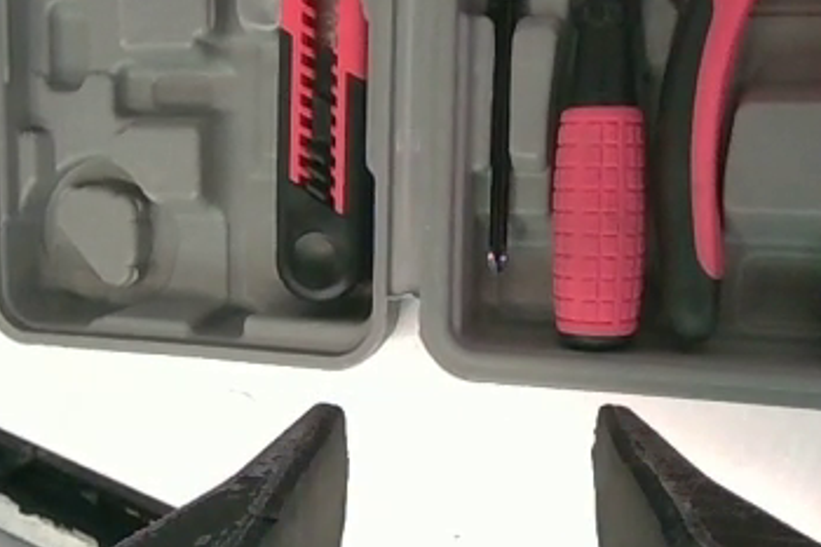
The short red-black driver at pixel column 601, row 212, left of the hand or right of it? Right
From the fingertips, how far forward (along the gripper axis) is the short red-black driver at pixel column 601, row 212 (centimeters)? 7.0 cm
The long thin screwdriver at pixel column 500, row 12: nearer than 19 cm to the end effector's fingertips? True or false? True
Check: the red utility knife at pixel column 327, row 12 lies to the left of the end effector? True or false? True
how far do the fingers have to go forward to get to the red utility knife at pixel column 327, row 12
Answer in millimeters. 127 mm
